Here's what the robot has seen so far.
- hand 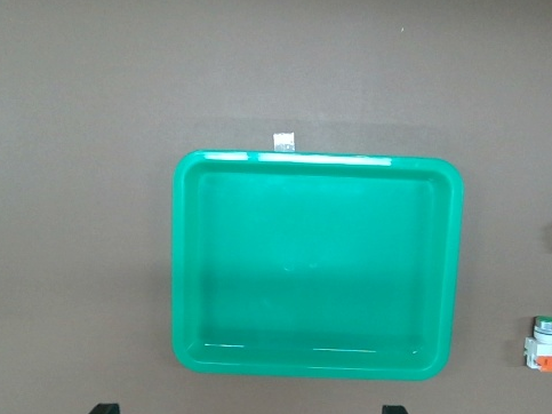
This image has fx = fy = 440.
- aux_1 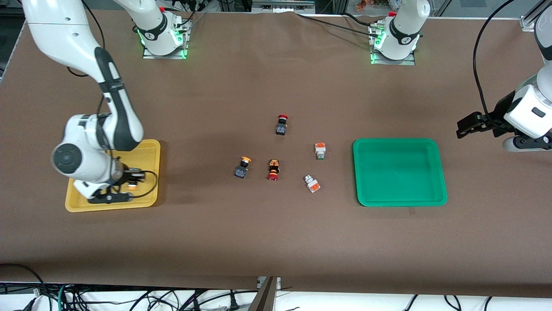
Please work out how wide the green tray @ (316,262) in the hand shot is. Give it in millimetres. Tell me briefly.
I'd estimate 333 millimeters.
